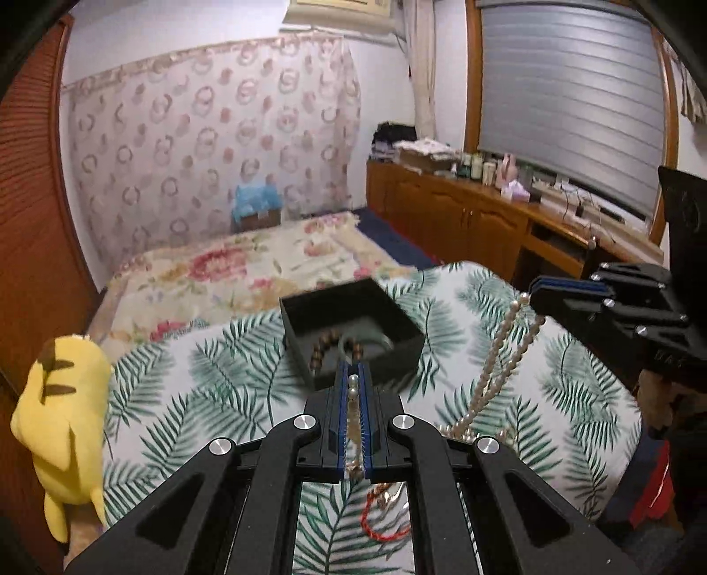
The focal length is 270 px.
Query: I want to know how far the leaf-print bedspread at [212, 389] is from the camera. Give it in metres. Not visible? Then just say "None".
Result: 0.275 m
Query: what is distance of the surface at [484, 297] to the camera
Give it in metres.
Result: 0.432 m
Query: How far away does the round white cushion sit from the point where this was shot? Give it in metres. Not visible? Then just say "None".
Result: None
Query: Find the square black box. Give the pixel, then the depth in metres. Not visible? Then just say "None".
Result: [354, 323], 0.374 m
